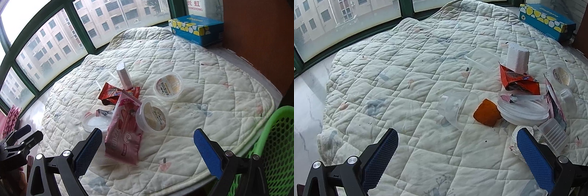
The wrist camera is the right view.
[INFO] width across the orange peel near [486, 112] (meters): 0.042
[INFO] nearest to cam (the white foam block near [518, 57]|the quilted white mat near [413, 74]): white foam block
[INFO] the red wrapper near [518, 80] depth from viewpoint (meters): 0.266
